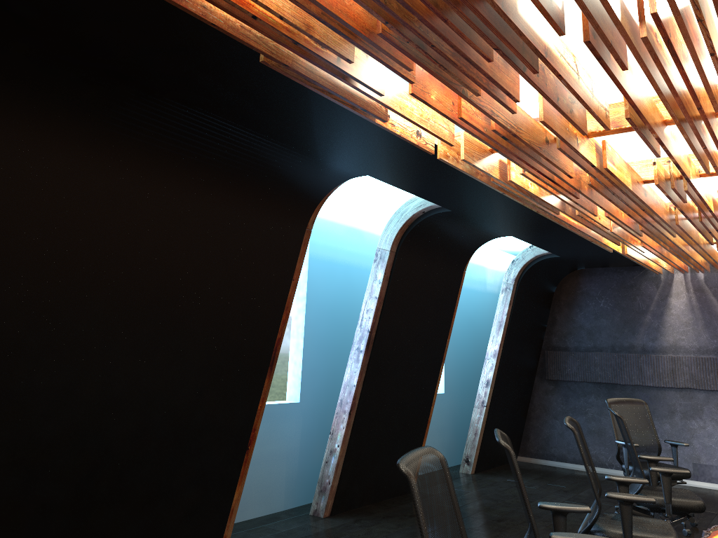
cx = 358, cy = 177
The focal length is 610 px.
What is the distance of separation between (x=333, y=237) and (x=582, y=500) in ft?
14.3

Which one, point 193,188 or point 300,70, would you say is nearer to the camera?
point 300,70

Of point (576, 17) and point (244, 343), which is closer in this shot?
point (576, 17)

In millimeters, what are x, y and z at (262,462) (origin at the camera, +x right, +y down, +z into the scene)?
(-974, 2889, 6210)

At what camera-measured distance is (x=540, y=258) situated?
896 cm

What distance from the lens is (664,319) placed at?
9.21 meters

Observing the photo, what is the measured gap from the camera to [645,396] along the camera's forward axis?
911 cm

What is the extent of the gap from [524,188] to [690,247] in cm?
412

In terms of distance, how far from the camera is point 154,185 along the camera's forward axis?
4.15 meters

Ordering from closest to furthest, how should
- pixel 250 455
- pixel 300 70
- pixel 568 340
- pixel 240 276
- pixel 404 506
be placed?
pixel 300 70
pixel 240 276
pixel 250 455
pixel 404 506
pixel 568 340

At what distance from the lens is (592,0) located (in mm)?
2389

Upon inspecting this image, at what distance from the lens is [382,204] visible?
8.43 m

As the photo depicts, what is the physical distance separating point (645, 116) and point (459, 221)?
137 inches

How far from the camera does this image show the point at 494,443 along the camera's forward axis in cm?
915

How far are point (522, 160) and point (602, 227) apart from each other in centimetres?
266

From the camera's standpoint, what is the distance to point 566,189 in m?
4.80

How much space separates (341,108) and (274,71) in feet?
1.94

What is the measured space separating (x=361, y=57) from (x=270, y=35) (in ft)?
1.91

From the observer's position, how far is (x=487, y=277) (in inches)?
436

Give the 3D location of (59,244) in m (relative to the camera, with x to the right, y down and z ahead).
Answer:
(-1.80, 0.41, 3.71)

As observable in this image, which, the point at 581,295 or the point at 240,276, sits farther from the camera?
the point at 581,295

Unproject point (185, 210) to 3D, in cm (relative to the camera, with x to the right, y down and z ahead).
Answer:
(-123, 24, 437)

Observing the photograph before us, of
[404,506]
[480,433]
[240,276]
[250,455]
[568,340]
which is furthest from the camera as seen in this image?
[568,340]
